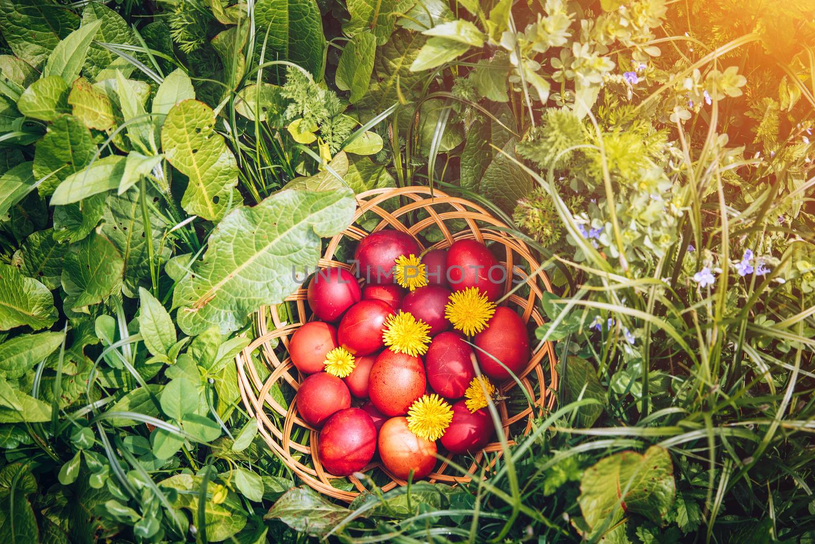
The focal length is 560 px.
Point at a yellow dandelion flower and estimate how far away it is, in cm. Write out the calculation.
Location: (468, 311)
Edge pixels: (444, 309), (495, 311)
Span in the image = √((495 - 444)² + (311 - 309)²) = 51 px
Actual span ≈ 3.9 cm
Depth = focal length × actual span / span in the image = 560 × 3.9 / 51 = 42.8 cm
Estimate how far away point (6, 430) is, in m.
0.384
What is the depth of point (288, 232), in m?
0.417
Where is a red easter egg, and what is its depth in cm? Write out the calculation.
Location: (503, 344)
Edge pixels: (496, 379), (509, 308)
Span in the image = √((509 - 496)² + (379 - 308)²) = 72 px
Actual span ≈ 5.4 cm
Depth = focal length × actual span / span in the image = 560 × 5.4 / 72 = 42.0 cm
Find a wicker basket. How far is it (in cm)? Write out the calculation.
Location: (284, 326)
Edge pixels: (263, 436), (519, 240)
Span in the image = √((519 - 263)² + (436 - 240)²) = 322 px
Actual span ≈ 25.6 cm
Depth = focal length × actual span / span in the image = 560 × 25.6 / 322 = 44.5 cm
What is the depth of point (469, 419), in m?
0.415
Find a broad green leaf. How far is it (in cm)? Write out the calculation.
Location: (257, 256)
Edge pixels: (178, 321), (349, 189)
Span in the image = √((349 - 178)² + (321 - 189)²) = 216 px
Actual span ≈ 16.0 cm
Depth = focal length × actual span / span in the image = 560 × 16.0 / 216 = 41.5 cm
